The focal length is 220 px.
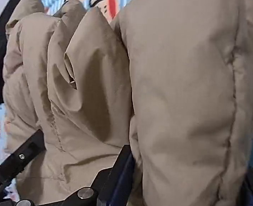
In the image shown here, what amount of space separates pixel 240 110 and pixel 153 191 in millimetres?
49

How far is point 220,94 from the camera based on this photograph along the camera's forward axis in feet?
0.243

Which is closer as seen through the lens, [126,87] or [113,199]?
[113,199]

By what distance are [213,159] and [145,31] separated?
61 millimetres

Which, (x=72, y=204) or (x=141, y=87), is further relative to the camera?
(x=141, y=87)

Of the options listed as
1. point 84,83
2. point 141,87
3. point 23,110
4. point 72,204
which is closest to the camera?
point 72,204

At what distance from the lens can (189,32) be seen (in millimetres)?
78

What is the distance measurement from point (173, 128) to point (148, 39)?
4.0cm

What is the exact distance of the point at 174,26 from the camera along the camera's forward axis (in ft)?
0.272

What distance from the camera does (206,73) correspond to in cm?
7.5

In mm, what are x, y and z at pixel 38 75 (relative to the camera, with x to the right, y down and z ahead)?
(-61, -18, 142)

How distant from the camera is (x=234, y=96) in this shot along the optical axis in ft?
0.244

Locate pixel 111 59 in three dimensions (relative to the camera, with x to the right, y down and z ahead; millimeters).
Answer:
(-8, -23, 114)

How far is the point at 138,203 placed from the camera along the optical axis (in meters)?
0.107

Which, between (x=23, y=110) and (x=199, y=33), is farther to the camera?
(x=23, y=110)

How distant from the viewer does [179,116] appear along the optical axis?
0.262 ft

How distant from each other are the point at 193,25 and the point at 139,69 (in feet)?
0.101

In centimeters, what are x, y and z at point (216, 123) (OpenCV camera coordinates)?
(3.3, 0.8, 7.5)

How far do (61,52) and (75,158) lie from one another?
6.7 centimetres

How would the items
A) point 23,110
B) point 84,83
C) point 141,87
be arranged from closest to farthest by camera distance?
point 141,87, point 84,83, point 23,110

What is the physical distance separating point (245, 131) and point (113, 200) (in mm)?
57

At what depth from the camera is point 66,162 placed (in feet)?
0.479

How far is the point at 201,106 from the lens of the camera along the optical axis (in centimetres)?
7.6
